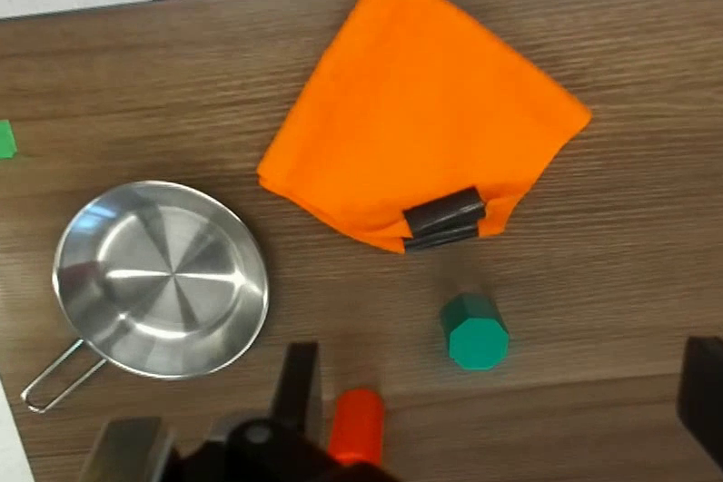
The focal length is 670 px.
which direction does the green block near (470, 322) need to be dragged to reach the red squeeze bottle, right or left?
left
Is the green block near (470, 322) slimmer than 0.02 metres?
no
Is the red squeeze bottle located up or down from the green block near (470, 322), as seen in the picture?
down
